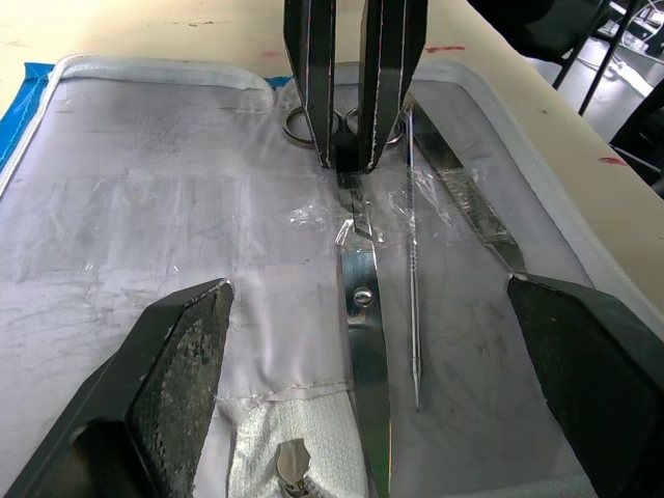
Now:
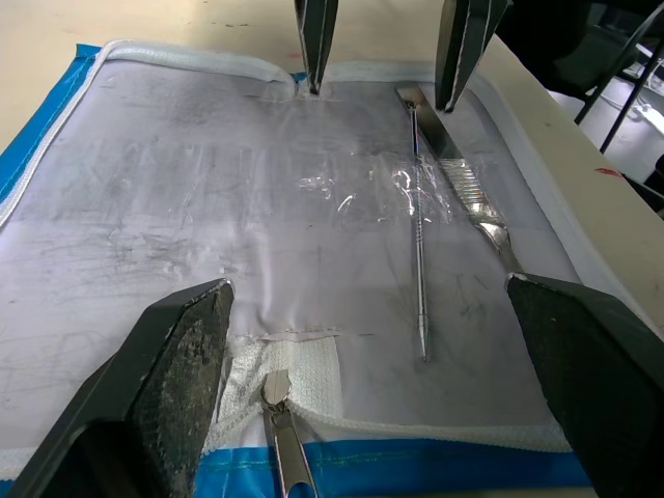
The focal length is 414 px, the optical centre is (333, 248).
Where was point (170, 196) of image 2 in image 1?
[149, 240]
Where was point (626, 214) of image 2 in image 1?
[636, 213]
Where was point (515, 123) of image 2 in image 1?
[510, 118]
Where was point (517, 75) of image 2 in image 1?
[505, 60]
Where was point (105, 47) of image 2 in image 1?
[58, 64]
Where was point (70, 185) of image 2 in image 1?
[35, 237]
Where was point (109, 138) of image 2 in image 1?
[74, 175]
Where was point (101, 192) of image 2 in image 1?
[71, 242]
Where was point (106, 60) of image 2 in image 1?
[61, 80]
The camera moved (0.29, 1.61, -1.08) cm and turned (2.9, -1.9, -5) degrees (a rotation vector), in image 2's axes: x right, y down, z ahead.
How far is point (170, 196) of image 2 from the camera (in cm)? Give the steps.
In image 1: (149, 240)
Lens distortion: small
Without the rotation = (149, 240) rotated by (-2.9, 1.9, 5) degrees = (166, 246)
Shift in y = 246 − 196 = 50 px
Pixels from centre = 246 − 248 = -2 px
Depth = (focal length × move down − pixels from centre × move ahead) ÷ shift = (414 × 1.61 − (-2) × (-1.08)) ÷ 50 = (666.54 − 2.16) ÷ 50 = 664.38 ÷ 50 = 13.3 cm
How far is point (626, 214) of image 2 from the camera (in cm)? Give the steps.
In image 1: (636, 213)
Lens distortion: small
Without the rotation = (636, 213) rotated by (-2.9, 1.9, 5) degrees = (658, 261)
Shift in y = 261 − 214 = 47 px
Pixels from centre = 261 − 248 = 13 px
Depth = (focal length × move down − pixels from centre × move ahead) ÷ shift = (414 × 1.61 − 13 × (-1.08)) ÷ 47 = (666.54 − (-14.04)) ÷ 47 = 680.58 ÷ 47 = 14.5 cm
